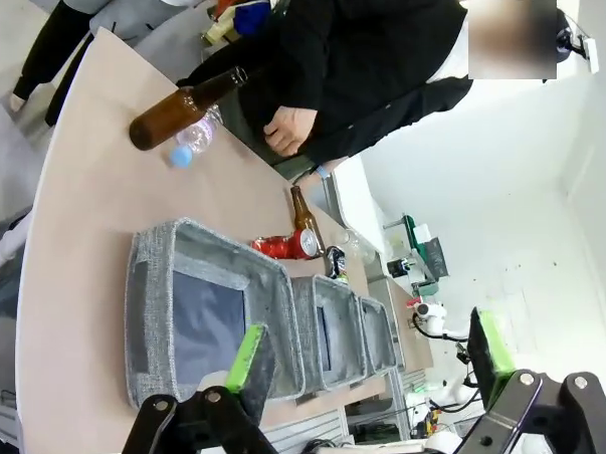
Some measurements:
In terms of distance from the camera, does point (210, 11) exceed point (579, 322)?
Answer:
no
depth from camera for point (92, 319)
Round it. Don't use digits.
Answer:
one foot
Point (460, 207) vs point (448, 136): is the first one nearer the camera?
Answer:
no
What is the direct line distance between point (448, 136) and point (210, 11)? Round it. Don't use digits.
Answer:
seven feet
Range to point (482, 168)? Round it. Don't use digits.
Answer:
eleven feet
